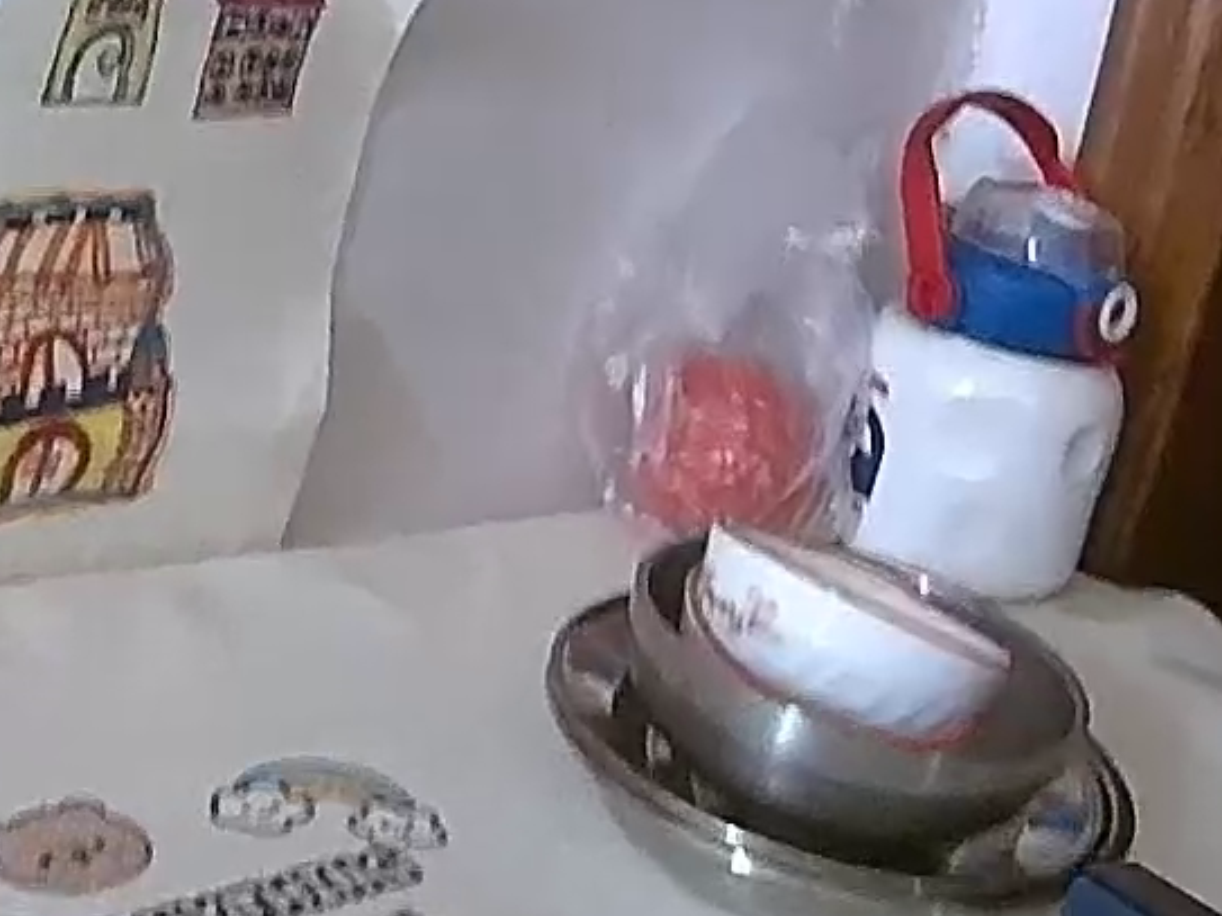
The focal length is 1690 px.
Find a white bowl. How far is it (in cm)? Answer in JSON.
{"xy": [815, 626], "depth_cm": 40.6}
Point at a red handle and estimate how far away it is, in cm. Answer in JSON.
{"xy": [928, 291], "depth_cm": 62.9}
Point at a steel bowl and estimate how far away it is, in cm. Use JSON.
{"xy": [815, 777], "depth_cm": 39.8}
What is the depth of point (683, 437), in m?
0.62
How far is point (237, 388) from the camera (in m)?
0.53
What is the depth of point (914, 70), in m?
0.71
